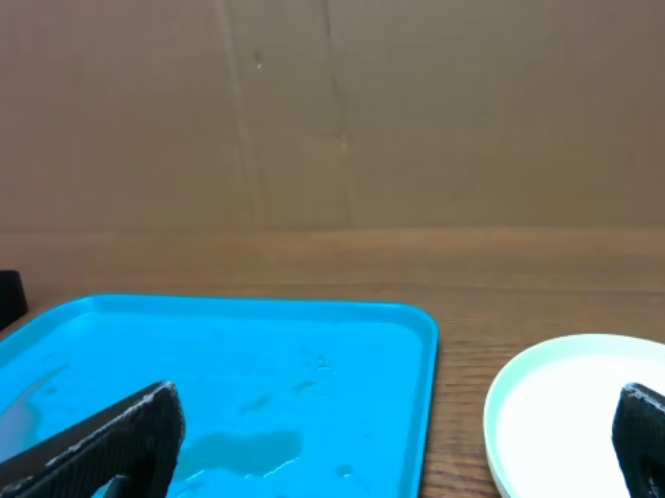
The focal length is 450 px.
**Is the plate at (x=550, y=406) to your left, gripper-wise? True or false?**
false

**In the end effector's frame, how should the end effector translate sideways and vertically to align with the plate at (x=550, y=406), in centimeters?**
Shift 10.5 cm right and 15.8 cm down.

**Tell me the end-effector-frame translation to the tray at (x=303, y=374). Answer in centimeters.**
Move 7.8 cm left, 18.0 cm down and 22.2 cm forward.

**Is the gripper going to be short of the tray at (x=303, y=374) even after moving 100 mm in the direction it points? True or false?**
true

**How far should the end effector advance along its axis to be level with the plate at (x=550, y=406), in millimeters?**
About 165 mm.

